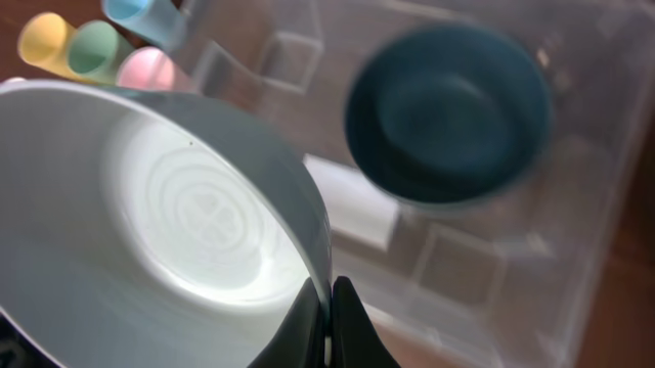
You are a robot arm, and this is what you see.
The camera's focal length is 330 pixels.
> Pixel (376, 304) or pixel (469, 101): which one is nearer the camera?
Pixel (469, 101)
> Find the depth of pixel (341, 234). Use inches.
About 14.9 inches
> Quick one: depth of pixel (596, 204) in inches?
About 12.7 inches
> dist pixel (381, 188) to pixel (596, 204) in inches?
About 8.7 inches
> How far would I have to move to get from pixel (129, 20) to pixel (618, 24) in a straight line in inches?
About 21.9 inches
